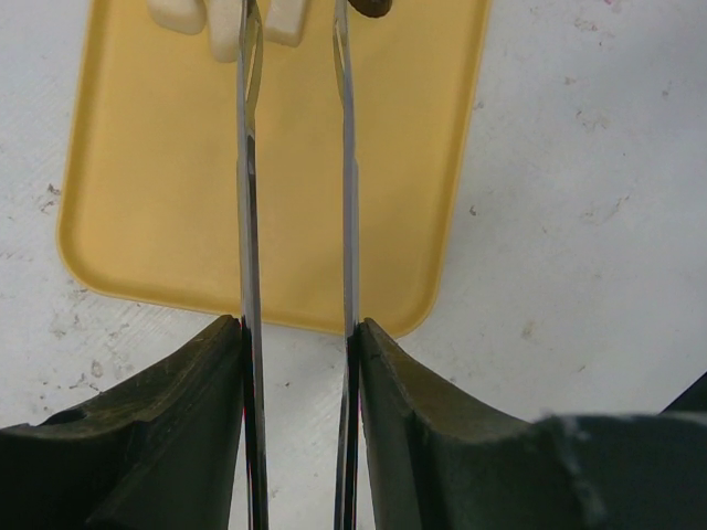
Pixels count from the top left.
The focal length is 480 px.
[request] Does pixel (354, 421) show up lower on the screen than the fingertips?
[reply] yes
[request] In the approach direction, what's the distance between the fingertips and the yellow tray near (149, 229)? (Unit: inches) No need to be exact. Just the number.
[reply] 5
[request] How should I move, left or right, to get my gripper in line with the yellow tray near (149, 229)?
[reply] left
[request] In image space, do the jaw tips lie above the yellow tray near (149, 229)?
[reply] no
